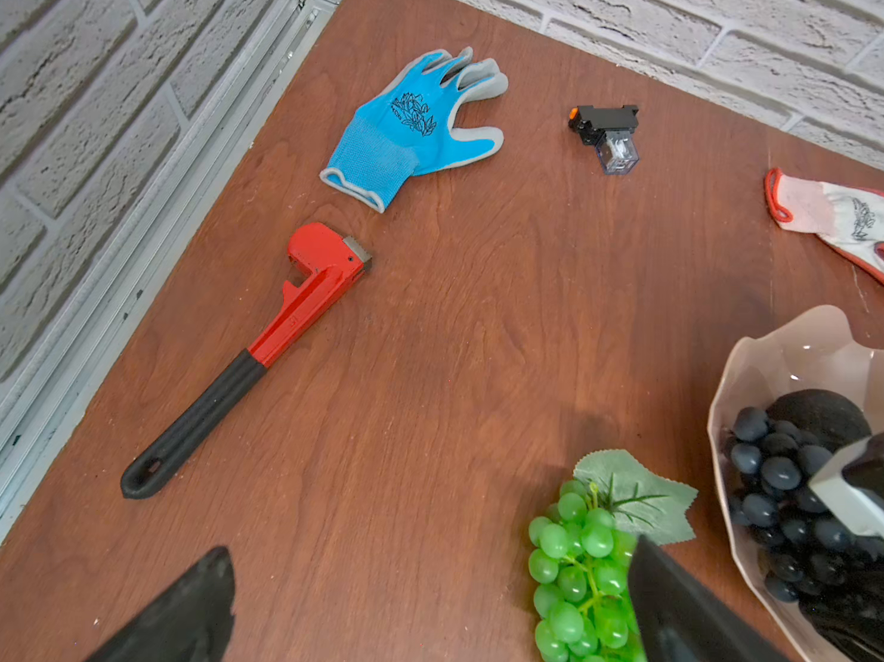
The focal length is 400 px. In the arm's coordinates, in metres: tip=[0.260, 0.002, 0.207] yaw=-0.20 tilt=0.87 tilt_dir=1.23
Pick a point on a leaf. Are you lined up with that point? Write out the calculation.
Leaf: pixel (648, 502)
Spot straight below the gripper: (389, 523)
Error right in the image ≈ 0.170 m
Error up in the image ≈ 0.012 m
Image right, in the arm's axes = (cos(yaw), sin(yaw)) = (cos(-0.20), sin(-0.20)) = (0.980, -0.199)
Image up, in the arm's axes = (-sin(yaw), cos(yaw)) = (0.199, 0.980)
Move = error right × image right + error up × image up = 0.170 × (0.980, -0.199) + 0.012 × (0.199, 0.980) = (0.169, -0.022) m
Goal = tip + move = (0.260, 0.002) + (0.169, -0.022) = (0.429, -0.020) m
Length of the move = √(0.169² + (-0.022)²) = 0.170 m
Lined up (within 0.02 m)? 0.170 ≥ 0.02, so no
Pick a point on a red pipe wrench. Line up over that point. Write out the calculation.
Red pipe wrench: pixel (330, 255)
Spot straight below the gripper: (389, 523)
Error right in the image ≈ -0.056 m
Error up in the image ≈ 0.182 m
Image right, in the arm's axes = (cos(yaw), sin(yaw)) = (cos(-0.20), sin(-0.20)) = (0.980, -0.199)
Image up, in the arm's axes = (-sin(yaw), cos(yaw)) = (0.199, 0.980)
Move = error right × image right + error up × image up = -0.056 × (0.980, -0.199) + 0.182 × (0.199, 0.980) = (-0.019, 0.190) m
Goal = tip + move = (0.260, 0.002) + (-0.019, 0.190) = (0.241, 0.192) m
Length of the move = √((-0.019)² + 0.190²) = 0.191 m
Lined up before moving (within 0.02 m)? 0.191 ≥ 0.02, so no
